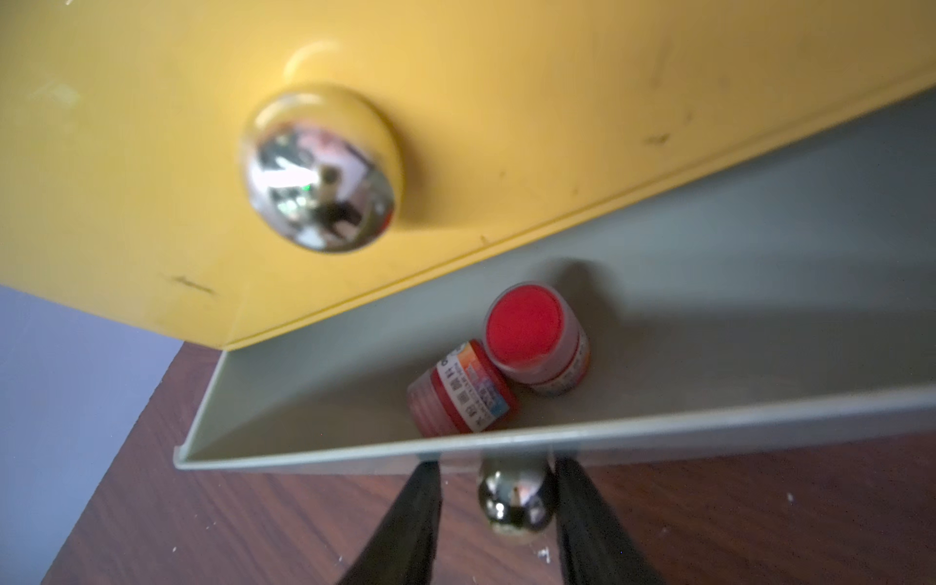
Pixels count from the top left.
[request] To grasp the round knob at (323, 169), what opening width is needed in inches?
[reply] ~0.8 inches
